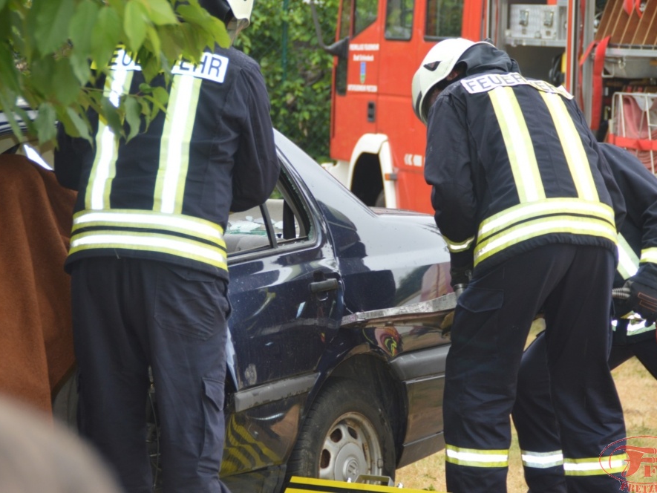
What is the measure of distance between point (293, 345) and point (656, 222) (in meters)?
1.45

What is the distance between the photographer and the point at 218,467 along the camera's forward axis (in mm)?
5628

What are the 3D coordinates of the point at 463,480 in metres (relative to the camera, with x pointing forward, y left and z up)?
(6.85, -0.45, -0.77)

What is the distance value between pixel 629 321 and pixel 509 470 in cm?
230

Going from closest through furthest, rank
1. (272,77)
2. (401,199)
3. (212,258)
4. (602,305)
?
1. (212,258)
2. (602,305)
3. (401,199)
4. (272,77)

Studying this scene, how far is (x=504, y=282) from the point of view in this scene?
662 cm

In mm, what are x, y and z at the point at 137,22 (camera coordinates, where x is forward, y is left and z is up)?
(3069, 283, 331)

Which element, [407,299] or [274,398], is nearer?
[274,398]

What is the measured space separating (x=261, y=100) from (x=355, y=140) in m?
11.6

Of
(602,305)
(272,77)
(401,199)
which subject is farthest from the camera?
(272,77)

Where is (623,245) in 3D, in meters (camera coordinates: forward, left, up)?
(7.48, -1.07, 0.00)

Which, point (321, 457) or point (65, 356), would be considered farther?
point (321, 457)

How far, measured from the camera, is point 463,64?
7322 mm

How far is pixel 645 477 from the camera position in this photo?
335 inches

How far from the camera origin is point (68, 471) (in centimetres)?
216

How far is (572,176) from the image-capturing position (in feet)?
22.0

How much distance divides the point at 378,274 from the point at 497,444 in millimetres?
940

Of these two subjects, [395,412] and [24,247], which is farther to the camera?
[395,412]

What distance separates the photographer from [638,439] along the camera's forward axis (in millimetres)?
8443

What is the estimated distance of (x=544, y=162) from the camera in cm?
667

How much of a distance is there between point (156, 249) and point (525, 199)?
154cm

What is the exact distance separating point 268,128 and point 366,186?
38.1 ft

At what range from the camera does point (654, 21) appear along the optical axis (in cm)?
1346
